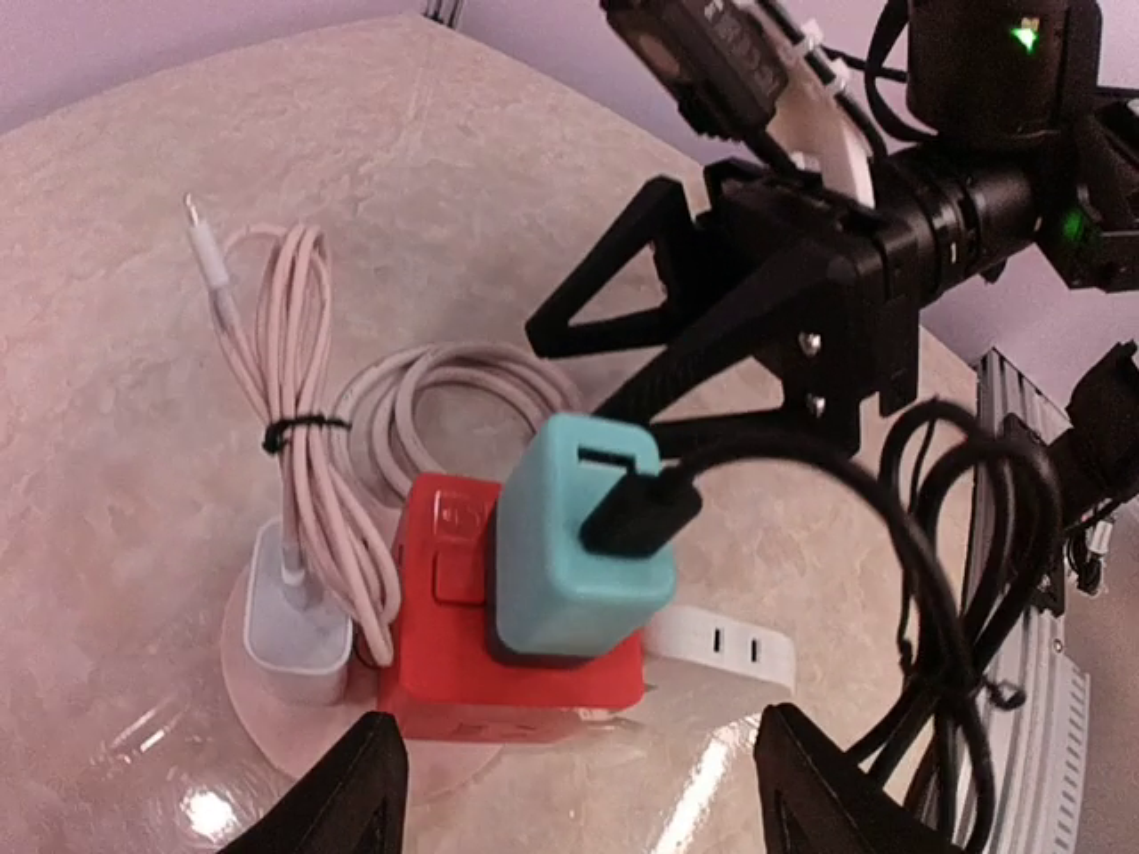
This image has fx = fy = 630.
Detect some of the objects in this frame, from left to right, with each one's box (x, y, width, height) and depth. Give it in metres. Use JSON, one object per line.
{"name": "coiled white cable", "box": [185, 196, 395, 469], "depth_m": 0.116}
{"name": "white power adapter", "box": [244, 520, 110, 185], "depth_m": 0.137}
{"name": "white bundled cable", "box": [329, 343, 253, 155], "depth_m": 0.270}
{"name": "white power adapter", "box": [621, 605, 175, 126], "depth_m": 0.159}

